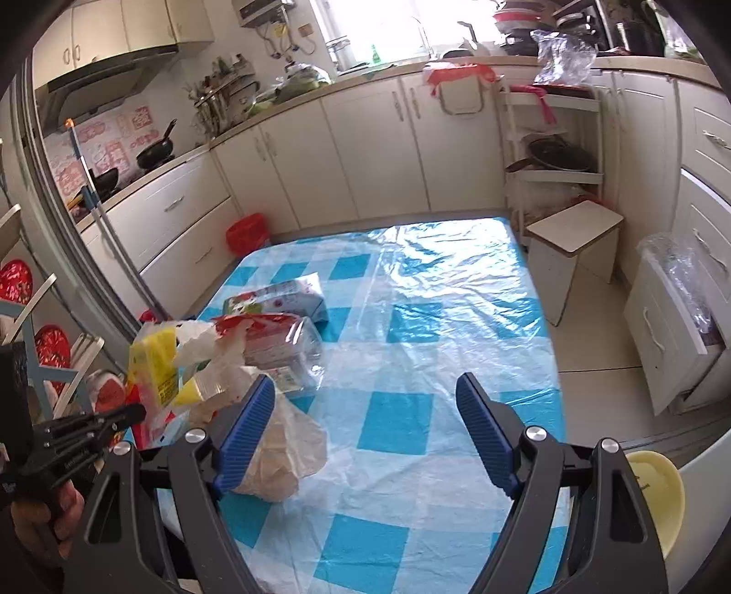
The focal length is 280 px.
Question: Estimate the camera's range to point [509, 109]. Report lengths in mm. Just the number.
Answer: 644

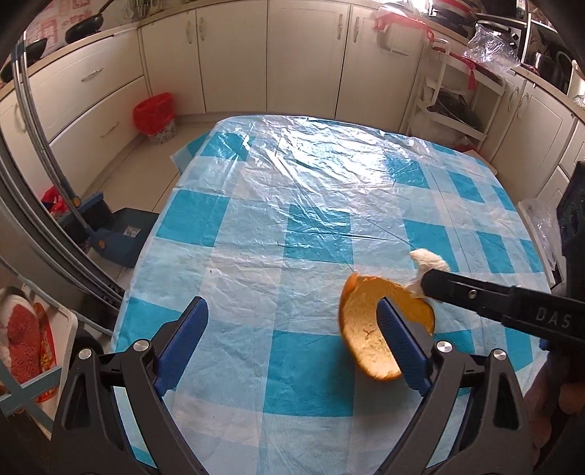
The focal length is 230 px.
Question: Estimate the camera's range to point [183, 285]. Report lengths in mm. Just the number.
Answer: 147

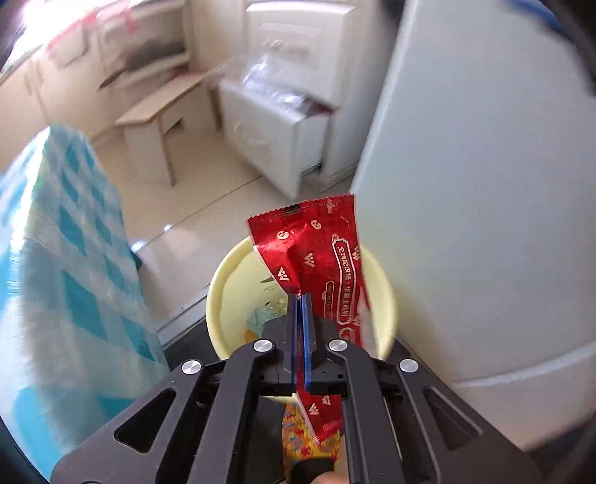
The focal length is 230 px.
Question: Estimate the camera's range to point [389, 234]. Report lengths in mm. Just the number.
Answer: 288

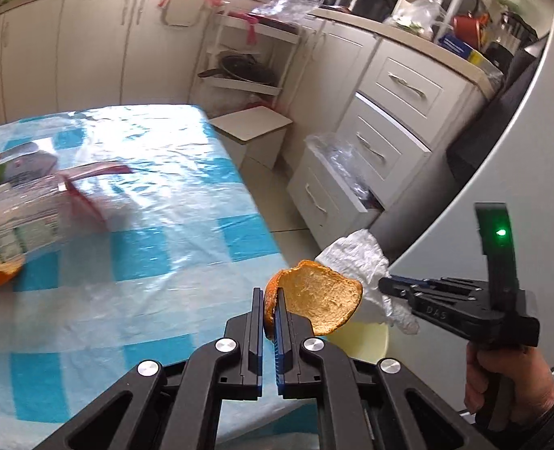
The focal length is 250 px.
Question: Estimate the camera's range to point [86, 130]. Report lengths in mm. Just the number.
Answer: 281

